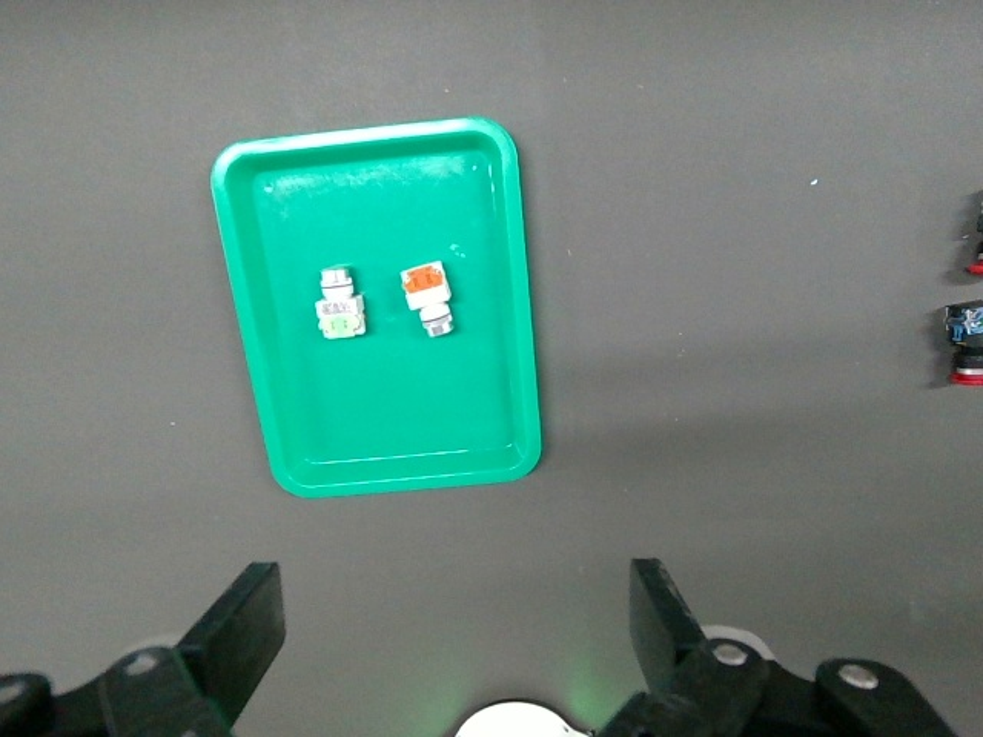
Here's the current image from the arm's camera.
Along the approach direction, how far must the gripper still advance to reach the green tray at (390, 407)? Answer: 42cm
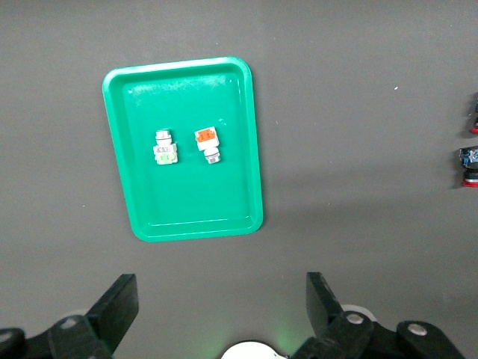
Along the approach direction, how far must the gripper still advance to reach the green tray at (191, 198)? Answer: 42cm
